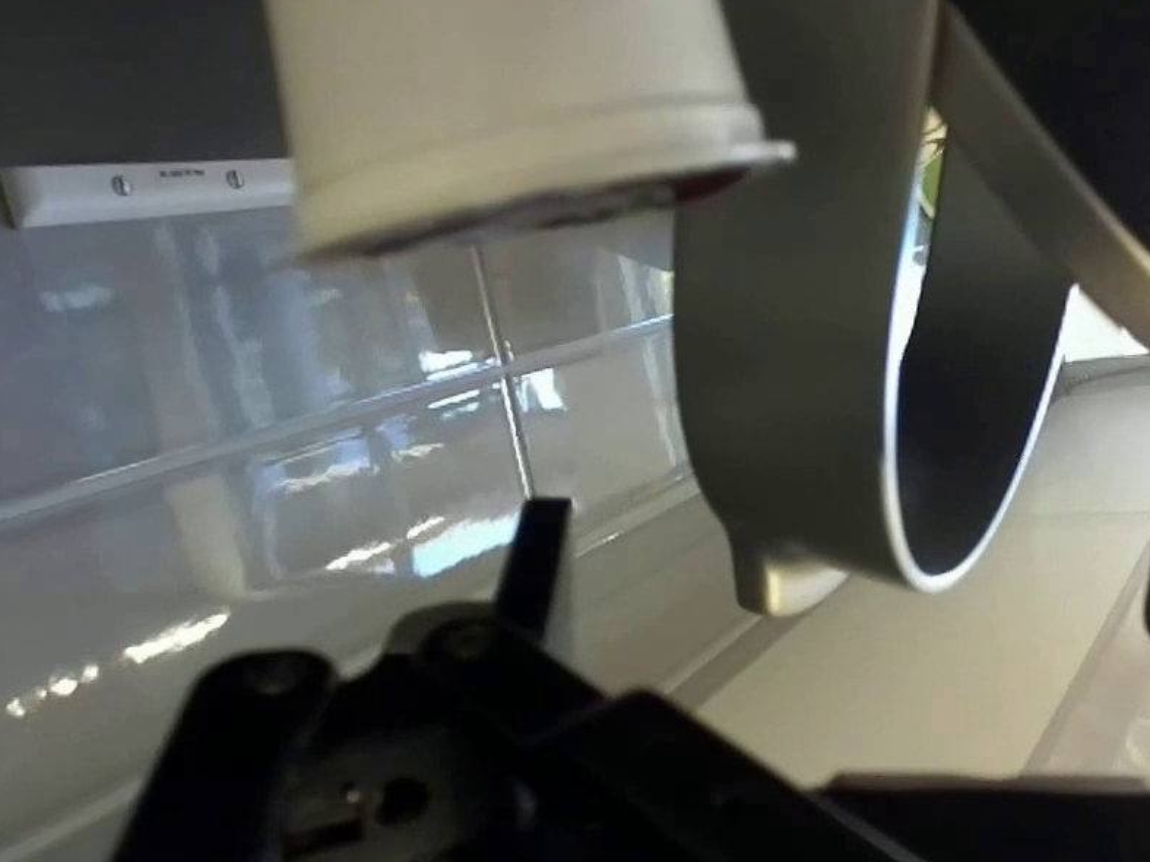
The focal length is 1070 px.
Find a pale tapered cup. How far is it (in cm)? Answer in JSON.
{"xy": [519, 54], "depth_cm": 8.3}
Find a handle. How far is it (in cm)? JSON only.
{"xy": [807, 387], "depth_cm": 14.4}
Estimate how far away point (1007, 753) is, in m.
0.518
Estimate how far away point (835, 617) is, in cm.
77.6
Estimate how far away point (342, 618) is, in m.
0.440
